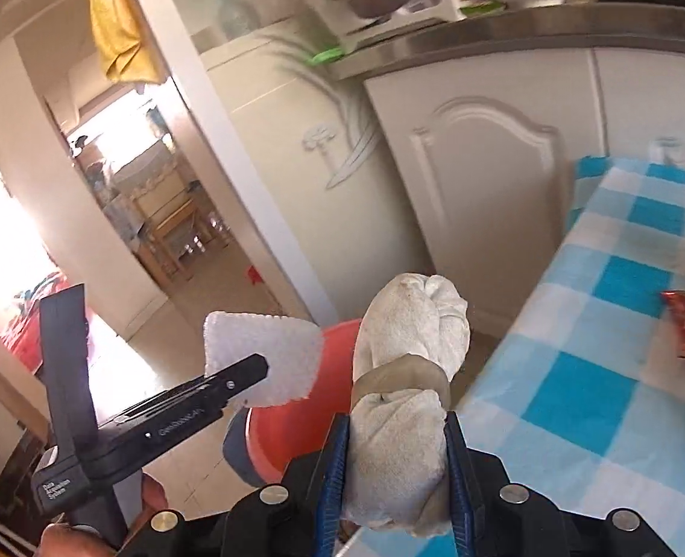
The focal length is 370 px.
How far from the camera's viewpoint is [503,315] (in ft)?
2.488

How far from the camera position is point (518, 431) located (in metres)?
0.178

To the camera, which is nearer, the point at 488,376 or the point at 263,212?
the point at 488,376

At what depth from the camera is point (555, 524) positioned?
52mm

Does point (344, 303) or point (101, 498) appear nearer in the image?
point (101, 498)

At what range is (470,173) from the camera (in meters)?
0.582

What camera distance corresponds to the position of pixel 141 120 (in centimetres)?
282.4

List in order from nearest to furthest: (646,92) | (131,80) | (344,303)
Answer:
1. (646,92)
2. (131,80)
3. (344,303)

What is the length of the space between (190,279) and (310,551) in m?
2.643

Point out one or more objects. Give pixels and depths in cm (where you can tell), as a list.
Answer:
- blue-checked tablecloth (579, 414): 16.7 cm
- tan band (398, 381)

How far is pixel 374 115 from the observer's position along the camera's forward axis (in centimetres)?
73.7

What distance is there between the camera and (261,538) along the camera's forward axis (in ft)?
0.188

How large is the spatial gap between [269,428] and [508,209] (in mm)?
492

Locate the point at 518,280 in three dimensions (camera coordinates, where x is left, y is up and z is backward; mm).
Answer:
(-333, 3, -652)

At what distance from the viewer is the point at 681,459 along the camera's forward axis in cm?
11.4

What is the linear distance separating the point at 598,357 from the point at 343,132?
655mm

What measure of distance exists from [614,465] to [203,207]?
2.717 m

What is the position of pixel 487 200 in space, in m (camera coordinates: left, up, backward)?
(-0.242, 0.139, -0.592)
